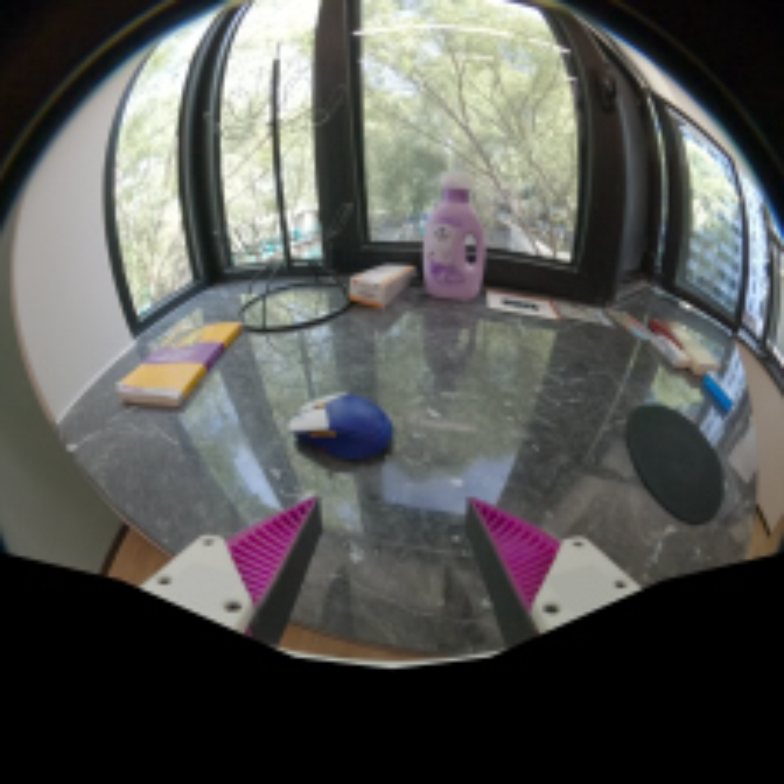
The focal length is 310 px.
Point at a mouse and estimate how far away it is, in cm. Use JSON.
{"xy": [344, 425], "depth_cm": 28.5}
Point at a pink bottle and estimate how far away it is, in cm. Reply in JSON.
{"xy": [449, 274], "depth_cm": 58.5}
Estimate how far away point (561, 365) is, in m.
0.420
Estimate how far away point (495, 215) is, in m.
0.626
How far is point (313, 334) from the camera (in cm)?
51.5
